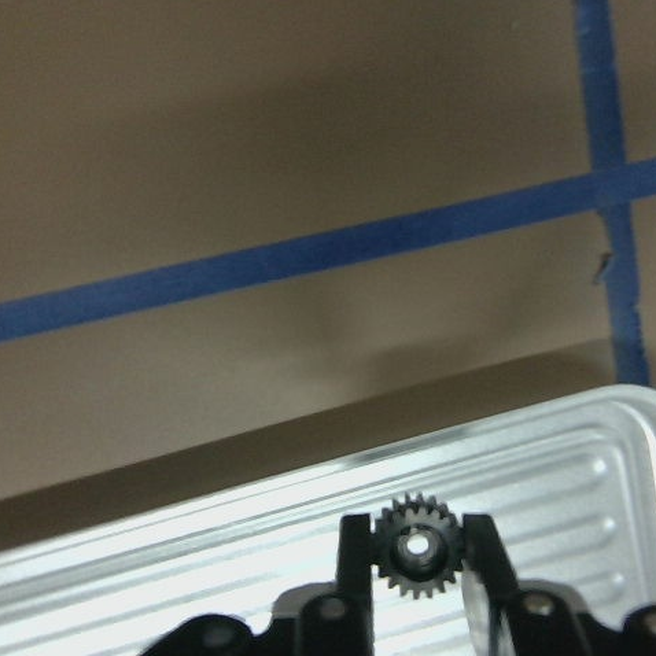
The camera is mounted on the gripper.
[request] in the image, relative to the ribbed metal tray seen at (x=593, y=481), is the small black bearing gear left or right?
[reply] left
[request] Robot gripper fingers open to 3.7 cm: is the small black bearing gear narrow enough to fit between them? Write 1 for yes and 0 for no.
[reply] 1
